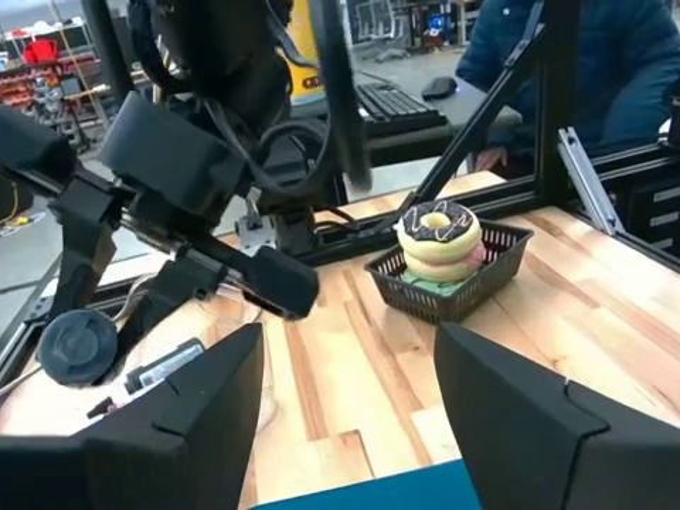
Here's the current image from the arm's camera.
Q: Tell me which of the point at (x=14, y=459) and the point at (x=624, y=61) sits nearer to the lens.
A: the point at (x=14, y=459)
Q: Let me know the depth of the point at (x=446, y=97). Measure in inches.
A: 41.1 inches
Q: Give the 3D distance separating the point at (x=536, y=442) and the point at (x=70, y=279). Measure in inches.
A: 8.7 inches
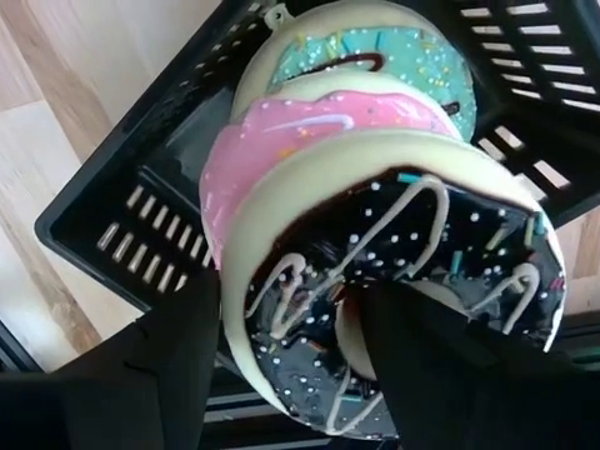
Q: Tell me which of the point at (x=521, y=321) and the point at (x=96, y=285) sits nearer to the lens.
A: the point at (x=521, y=321)
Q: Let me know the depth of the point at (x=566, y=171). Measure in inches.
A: 5.2 inches
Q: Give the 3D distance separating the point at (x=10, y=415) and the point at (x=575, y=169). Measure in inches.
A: 5.8 inches
